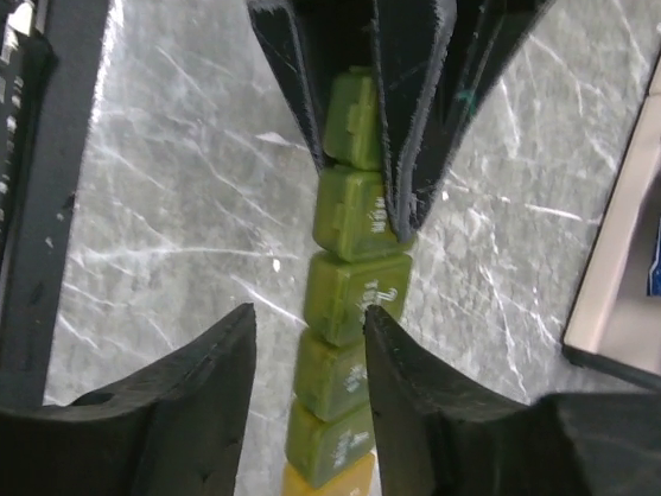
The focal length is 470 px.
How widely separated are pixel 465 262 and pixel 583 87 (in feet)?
0.595

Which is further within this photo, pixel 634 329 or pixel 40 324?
pixel 634 329

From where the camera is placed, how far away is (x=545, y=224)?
398 millimetres

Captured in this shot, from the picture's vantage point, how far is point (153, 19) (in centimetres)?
29.2

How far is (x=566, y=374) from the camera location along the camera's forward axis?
1.384 ft

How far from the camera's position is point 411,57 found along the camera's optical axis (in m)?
0.117

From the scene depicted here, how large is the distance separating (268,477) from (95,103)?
285 millimetres

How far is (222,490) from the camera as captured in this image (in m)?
0.099

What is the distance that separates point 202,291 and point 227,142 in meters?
0.101

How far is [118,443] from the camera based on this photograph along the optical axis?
0.166 feet

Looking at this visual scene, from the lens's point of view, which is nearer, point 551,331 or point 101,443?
point 101,443

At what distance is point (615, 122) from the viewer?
0.409 metres

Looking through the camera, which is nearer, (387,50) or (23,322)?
(387,50)

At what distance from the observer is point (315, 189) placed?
1.093 ft

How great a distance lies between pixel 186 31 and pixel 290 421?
25.0 cm

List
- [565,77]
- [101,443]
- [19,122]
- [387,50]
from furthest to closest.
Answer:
[565,77], [19,122], [387,50], [101,443]

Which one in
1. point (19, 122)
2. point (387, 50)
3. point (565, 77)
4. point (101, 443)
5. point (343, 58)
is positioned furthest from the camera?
point (565, 77)

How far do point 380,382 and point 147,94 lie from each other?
0.268 meters

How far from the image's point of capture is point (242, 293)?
0.326 metres

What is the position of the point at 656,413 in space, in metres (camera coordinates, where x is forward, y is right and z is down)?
(0.033, 0.023, 0.012)

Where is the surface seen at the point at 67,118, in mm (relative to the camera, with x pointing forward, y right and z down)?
(287, -164, -81)

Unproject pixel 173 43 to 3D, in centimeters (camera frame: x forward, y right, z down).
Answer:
(29.7, -10.0, -13.0)

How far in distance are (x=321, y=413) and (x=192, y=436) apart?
89 mm
